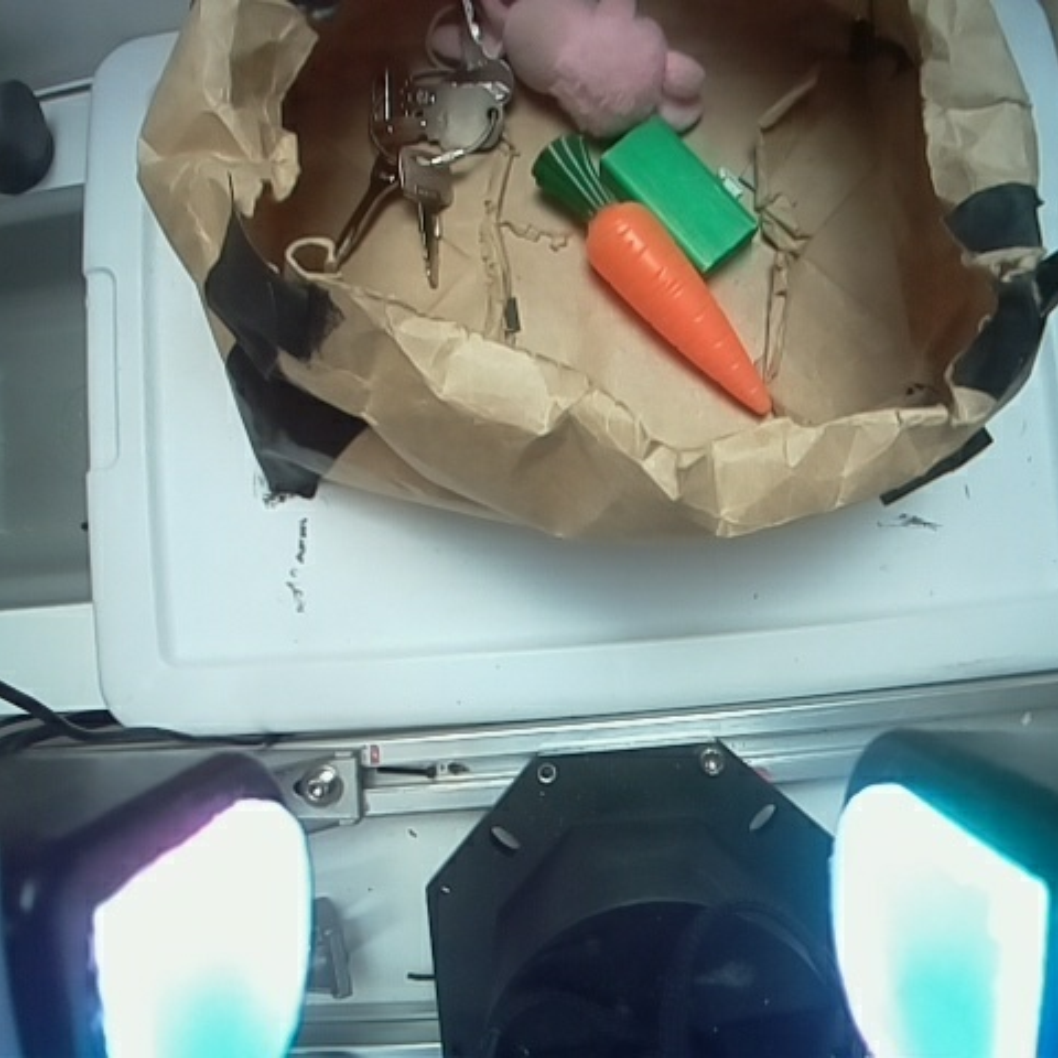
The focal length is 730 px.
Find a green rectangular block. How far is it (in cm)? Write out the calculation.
Location: (651, 166)
Endpoints: (621, 137), (732, 254)
Size in pixels = sqrt((732 - 621)**2 + (254 - 137)**2) = 161 px
Actual size ~ 6.4 cm
Depth = focal length * actual size / size in pixels = 730 * 6.4 / 161 = 29.0 cm
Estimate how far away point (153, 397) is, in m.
0.286
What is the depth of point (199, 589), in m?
0.283
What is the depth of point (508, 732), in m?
0.278
